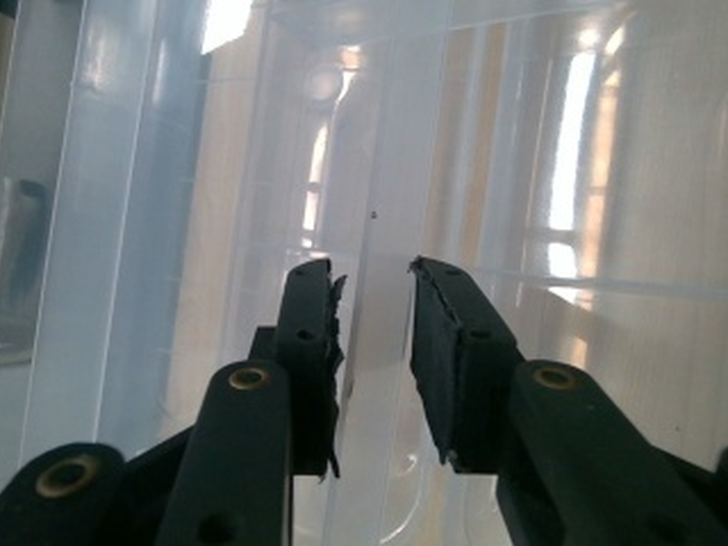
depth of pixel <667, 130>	24 centimeters.
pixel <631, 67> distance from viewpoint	25 centimeters.
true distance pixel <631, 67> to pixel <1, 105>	128 centimeters.
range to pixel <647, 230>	24 centimeters.
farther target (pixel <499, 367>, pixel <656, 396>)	Pixel <656, 396>.
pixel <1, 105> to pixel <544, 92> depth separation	79 centimeters.
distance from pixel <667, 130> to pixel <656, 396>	12 centimeters.
